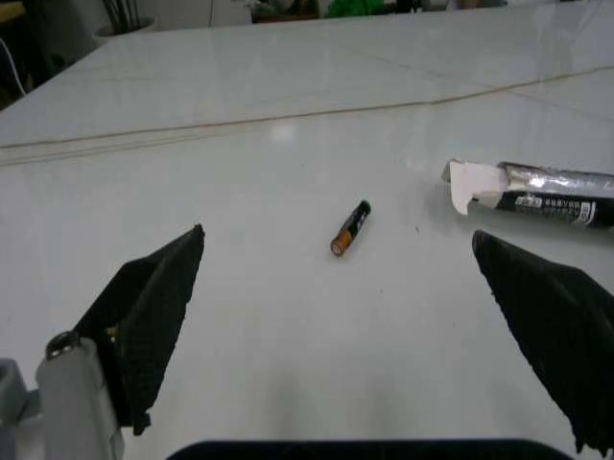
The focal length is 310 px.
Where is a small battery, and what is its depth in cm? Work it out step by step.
Position in the image: (351, 228)
Endpoints: (334, 253), (368, 202)
Apparent span = sqrt((368 - 334)**2 + (253 - 202)**2) = 61 px
Real span ~ 3.8 cm
Distance = focal length * real span / apparent span = 310 * 3.8 / 61 = 19.3 cm
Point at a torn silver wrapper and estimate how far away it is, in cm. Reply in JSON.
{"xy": [536, 195], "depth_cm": 18.8}
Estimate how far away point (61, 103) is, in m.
0.404
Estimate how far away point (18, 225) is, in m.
0.243
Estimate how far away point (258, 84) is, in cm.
38.9
